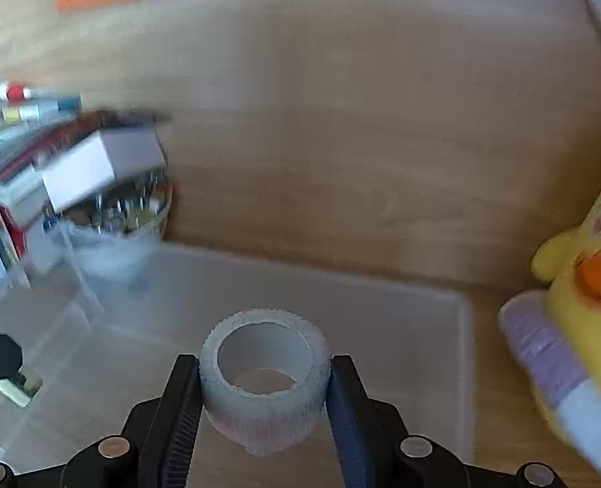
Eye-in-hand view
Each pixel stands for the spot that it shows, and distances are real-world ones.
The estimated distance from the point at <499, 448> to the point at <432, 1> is 26.6 centimetres.
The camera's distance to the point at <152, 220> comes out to 29.0 centimetres.
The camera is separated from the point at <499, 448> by 20.4 centimetres.
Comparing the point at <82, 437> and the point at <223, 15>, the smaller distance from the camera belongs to the point at <82, 437>.
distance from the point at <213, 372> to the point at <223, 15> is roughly 24.2 centimetres
